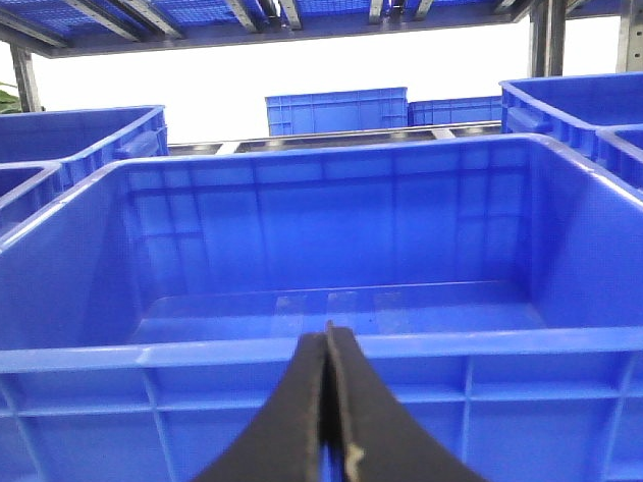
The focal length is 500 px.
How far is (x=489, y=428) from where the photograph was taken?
9.05 inches

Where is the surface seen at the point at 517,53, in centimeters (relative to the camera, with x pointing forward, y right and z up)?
(203.0, 78.8, 75.5)

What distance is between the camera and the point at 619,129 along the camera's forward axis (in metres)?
0.484

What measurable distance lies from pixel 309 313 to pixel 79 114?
0.551 m

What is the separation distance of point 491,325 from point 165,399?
0.343 m

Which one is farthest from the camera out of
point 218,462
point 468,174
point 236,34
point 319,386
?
point 236,34

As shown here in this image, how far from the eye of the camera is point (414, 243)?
52.8cm

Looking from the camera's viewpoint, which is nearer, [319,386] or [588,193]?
[319,386]

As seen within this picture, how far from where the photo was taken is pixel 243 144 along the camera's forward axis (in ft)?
3.821

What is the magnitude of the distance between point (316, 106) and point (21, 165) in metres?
1.089

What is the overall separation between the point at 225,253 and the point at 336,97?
1070 mm

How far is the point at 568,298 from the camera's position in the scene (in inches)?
16.71

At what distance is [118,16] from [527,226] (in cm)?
178.4

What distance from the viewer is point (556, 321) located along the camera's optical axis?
45.0cm

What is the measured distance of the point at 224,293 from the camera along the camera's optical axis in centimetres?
56.1

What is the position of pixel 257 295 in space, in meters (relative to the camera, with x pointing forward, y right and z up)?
(0.556, -0.071, -0.060)

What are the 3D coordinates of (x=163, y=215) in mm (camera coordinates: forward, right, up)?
(523, -165, 27)

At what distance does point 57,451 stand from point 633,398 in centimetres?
26.4

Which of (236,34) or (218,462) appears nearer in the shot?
(218,462)

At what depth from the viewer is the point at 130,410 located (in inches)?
8.89

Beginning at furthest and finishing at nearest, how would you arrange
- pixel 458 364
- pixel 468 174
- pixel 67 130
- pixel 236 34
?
pixel 236 34 > pixel 67 130 > pixel 468 174 > pixel 458 364

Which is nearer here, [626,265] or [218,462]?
[218,462]

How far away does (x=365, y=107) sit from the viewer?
4.940 ft
